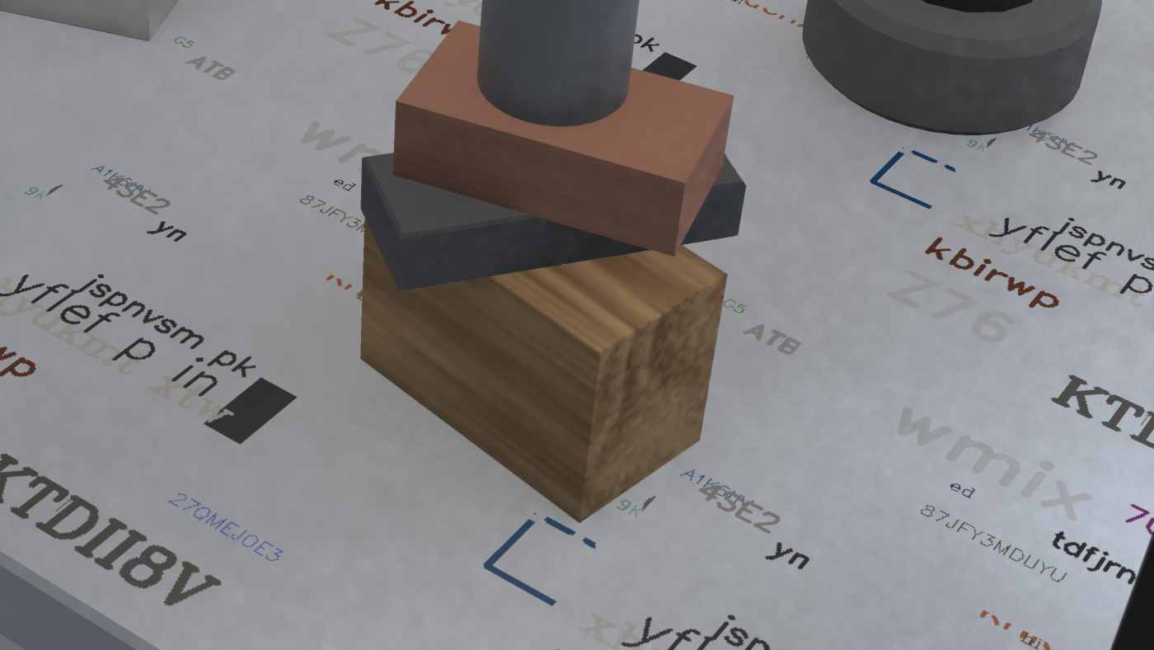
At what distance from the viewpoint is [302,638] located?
20.08 inches

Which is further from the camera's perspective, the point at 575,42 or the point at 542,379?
the point at 542,379

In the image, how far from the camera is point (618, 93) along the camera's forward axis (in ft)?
1.683

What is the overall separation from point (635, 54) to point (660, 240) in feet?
0.678

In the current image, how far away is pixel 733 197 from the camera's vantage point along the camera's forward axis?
21.13 inches

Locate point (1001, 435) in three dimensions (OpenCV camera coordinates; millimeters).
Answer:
(111, 29, 583)

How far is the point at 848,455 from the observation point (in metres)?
0.572

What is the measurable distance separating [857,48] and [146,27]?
21.8 centimetres

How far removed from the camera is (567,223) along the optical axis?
0.516 meters

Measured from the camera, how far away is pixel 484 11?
19.87 inches

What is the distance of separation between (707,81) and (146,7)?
0.174 metres

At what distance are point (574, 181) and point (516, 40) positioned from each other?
35 millimetres

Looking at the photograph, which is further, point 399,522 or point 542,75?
point 399,522

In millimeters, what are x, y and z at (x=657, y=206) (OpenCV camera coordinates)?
(18, -27, 504)

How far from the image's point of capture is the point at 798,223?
25.40 inches

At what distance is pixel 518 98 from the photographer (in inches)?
19.94

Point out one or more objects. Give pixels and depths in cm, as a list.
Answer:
- block (557, 364): 52.3 cm
